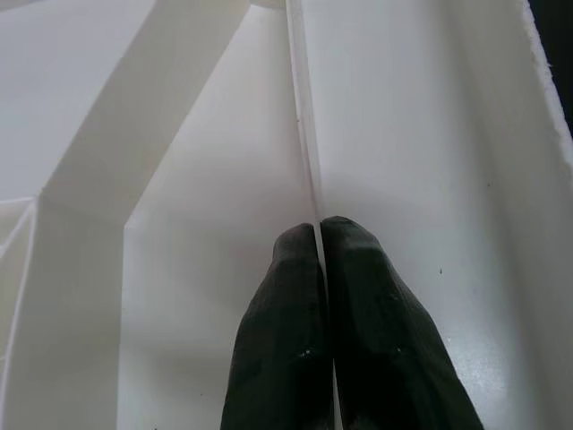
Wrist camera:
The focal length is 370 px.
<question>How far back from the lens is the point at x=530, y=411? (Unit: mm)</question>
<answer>93 mm</answer>
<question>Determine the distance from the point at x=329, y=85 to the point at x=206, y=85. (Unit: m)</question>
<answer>0.055 m</answer>
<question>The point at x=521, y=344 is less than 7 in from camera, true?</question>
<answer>yes</answer>
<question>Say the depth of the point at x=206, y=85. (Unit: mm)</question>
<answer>162 mm</answer>
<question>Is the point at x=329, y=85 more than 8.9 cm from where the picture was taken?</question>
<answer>yes</answer>
